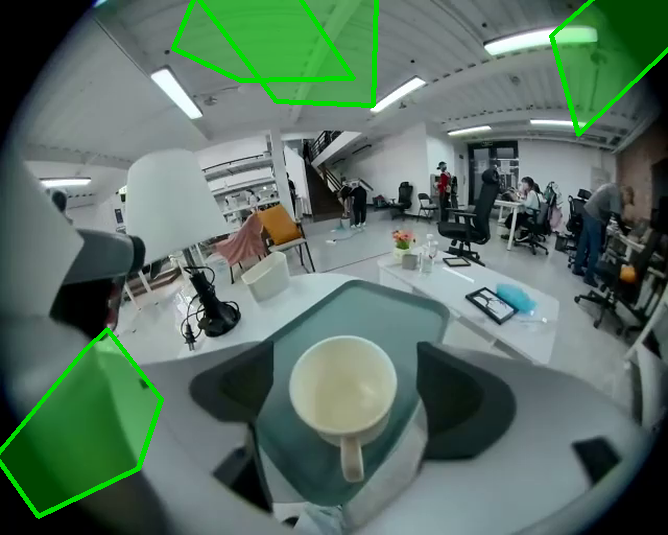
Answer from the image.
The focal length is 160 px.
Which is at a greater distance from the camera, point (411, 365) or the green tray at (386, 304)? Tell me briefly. Looks like the green tray at (386, 304).
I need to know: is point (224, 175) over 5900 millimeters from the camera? no
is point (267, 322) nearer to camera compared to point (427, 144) yes
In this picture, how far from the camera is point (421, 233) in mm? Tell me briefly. Its depth is about 3096 millimeters.
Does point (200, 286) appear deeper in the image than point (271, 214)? no
